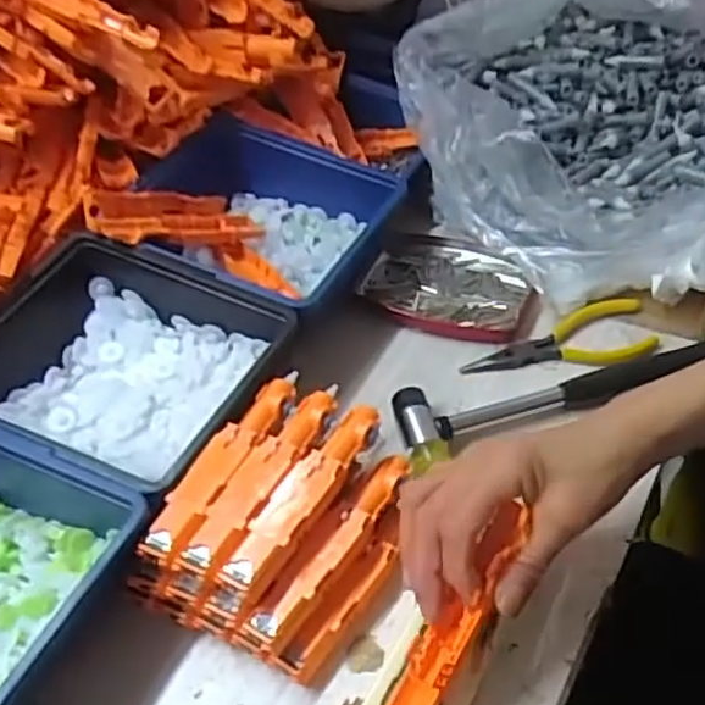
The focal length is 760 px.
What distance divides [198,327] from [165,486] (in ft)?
0.458

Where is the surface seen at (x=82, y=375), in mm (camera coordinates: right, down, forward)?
(-168, 16, 505)

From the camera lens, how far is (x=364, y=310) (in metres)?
0.540

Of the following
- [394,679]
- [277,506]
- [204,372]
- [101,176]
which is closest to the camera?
[394,679]

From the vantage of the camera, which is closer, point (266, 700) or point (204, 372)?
point (266, 700)

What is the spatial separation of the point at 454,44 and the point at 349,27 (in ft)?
0.359

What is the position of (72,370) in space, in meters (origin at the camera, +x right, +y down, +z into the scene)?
(-0.175, 0.013, 0.508)

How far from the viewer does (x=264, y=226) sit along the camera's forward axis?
1.958 feet

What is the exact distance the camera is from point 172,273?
1.656 feet

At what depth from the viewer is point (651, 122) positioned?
592 mm

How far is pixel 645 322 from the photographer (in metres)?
0.499

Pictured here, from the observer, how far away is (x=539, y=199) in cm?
52.6

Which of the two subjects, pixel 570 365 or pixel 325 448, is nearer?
pixel 325 448

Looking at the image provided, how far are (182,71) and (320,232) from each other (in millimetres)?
144

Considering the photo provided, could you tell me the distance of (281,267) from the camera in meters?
0.566

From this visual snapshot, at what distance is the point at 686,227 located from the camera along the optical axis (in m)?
0.492

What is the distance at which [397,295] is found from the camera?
551 mm

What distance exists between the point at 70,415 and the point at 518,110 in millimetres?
401

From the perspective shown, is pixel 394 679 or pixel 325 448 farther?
pixel 325 448

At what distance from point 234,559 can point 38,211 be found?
11.55 inches

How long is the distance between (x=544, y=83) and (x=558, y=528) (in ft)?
1.390

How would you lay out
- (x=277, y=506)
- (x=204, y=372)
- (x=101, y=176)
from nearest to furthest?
1. (x=277, y=506)
2. (x=204, y=372)
3. (x=101, y=176)

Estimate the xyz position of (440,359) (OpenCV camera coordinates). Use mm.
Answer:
(60, 5, 507)
